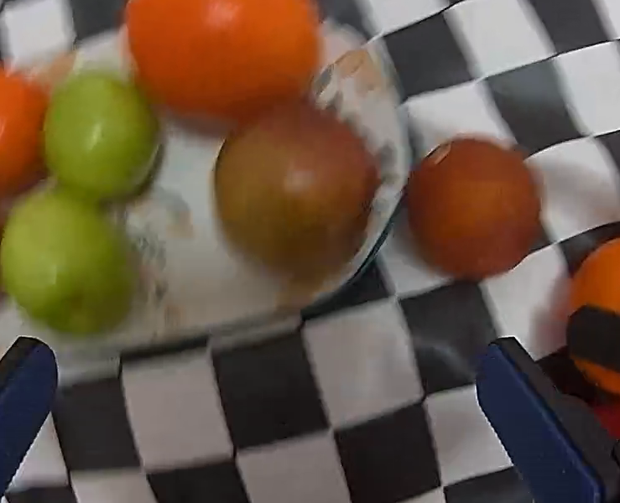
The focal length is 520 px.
Which is more close to camera, the spot at (23, 318) or the dark orange located at (471, 206)?
Answer:
the dark orange located at (471, 206)
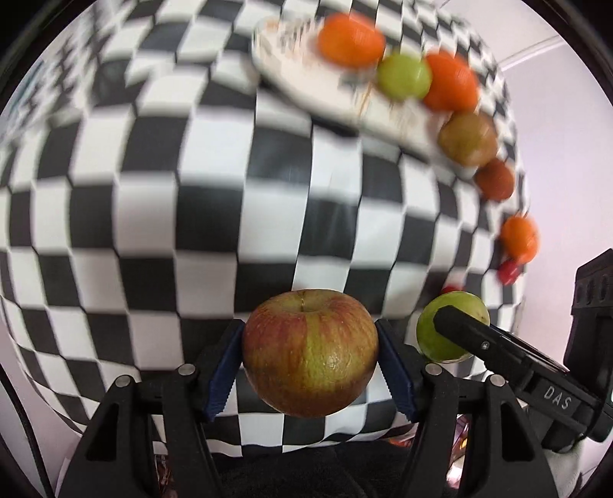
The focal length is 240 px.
Which is more close to camera, the checked cloth located at (153, 215) or the red-green apple located at (309, 351)?
Answer:
the red-green apple
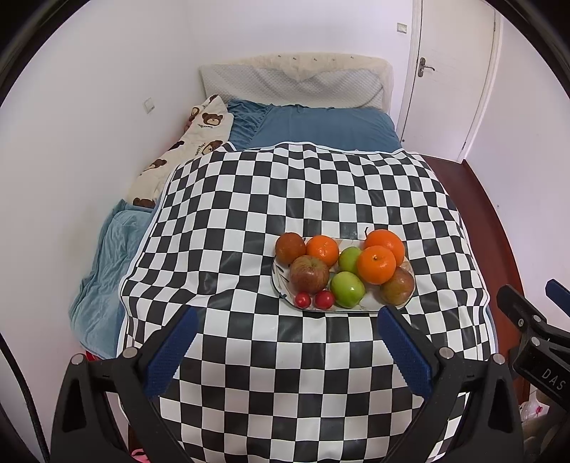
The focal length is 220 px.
Which is more close to camera, the white plate located at (281, 281) or the big oranges located at (376, 264)?
Answer:
the big oranges
